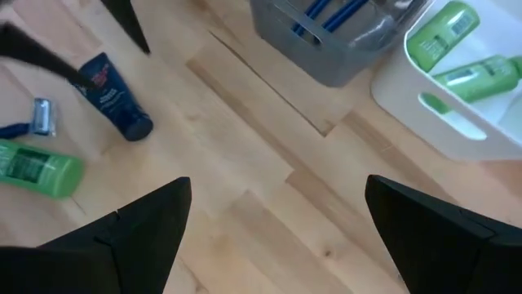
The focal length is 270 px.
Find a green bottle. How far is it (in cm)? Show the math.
Pixel: (46, 171)
Edge pixels: (33, 190), (43, 150)
Apparent span = sqrt((43 - 33)^2 + (190 - 150)^2) = 41 px
Physical span: about 3.4 cm
Depth = focal length * physical span / apparent span = 270 * 3.4 / 41 = 22.4 cm
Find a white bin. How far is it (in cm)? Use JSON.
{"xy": [475, 133], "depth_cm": 21.1}
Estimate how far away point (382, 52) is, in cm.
19.7
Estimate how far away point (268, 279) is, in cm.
23.5
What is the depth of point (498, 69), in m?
0.248
